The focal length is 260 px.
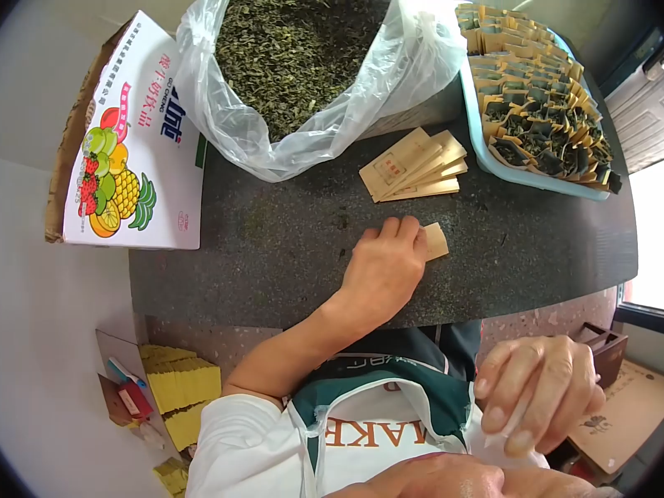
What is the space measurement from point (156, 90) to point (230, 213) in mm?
238

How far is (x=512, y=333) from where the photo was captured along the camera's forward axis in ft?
3.036

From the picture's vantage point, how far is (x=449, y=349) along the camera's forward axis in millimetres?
395

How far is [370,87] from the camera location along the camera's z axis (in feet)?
0.661

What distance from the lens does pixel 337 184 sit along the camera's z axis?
1.144 ft

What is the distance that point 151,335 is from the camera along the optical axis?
137.4cm

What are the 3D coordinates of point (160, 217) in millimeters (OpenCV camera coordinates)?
(-243, -43, 301)

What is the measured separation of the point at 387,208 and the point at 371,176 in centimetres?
5.0

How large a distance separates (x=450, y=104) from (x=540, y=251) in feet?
0.816

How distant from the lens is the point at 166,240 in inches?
12.33

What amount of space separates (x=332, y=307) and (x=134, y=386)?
4.288ft

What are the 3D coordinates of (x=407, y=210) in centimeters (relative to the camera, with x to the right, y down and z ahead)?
(10.1, -5.1, 33.0)

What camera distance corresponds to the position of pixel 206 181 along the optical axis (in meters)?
0.398

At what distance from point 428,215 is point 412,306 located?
123 mm

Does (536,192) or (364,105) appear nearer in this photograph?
(364,105)

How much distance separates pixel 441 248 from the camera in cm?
31.1

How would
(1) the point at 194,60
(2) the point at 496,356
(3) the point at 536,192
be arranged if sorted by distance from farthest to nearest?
(3) the point at 536,192 > (1) the point at 194,60 > (2) the point at 496,356

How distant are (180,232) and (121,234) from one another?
11.5 cm

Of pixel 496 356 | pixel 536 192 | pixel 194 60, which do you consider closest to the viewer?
pixel 496 356

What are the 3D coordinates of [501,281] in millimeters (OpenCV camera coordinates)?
(238, 49, 298)

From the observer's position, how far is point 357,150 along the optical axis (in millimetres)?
341

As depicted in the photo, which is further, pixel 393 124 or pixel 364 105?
pixel 393 124

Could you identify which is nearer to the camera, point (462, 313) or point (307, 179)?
point (462, 313)
